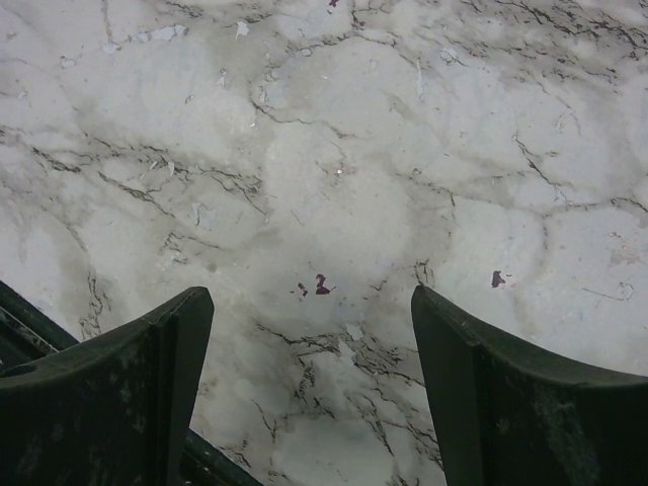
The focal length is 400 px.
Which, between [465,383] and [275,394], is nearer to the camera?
[465,383]

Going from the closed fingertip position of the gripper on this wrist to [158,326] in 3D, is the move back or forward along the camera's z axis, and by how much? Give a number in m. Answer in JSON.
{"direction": "back", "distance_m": 0.046}

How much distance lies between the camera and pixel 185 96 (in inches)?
7.78

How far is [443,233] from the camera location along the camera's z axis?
180mm

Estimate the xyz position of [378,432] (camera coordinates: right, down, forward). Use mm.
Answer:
(23, 85, 179)

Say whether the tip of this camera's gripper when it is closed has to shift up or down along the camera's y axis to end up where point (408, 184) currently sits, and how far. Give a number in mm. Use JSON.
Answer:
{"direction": "up", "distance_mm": 48}

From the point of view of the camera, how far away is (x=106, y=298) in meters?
0.198

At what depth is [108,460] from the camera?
0.079 meters

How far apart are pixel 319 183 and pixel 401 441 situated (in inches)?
4.86

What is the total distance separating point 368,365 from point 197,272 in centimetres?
9.2

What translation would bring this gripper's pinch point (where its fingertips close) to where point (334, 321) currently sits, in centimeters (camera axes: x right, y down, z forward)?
(0.9, 1.5, 3.4)

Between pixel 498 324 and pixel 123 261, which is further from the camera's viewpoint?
pixel 123 261

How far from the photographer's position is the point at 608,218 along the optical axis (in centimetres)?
17.2

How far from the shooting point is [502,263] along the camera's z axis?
6.93 inches

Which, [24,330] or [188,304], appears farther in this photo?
[24,330]

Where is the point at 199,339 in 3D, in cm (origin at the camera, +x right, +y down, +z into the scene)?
(-4.3, 3.2, 13.5)

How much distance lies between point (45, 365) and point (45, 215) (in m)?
0.159

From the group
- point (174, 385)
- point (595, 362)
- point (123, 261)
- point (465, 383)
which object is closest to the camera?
point (465, 383)

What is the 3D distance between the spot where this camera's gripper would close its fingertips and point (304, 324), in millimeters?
40

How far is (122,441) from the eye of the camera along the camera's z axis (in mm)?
84

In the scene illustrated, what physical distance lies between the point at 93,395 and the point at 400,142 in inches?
6.10

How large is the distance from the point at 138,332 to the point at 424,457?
140 mm

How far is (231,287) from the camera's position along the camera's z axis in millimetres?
190

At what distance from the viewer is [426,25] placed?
18.5 cm

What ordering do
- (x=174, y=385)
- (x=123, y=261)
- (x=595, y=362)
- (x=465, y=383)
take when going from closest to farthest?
(x=465, y=383), (x=174, y=385), (x=595, y=362), (x=123, y=261)

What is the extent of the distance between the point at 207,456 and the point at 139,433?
0.113 meters

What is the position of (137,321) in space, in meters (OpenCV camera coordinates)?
(-0.052, 0.020, 0.107)
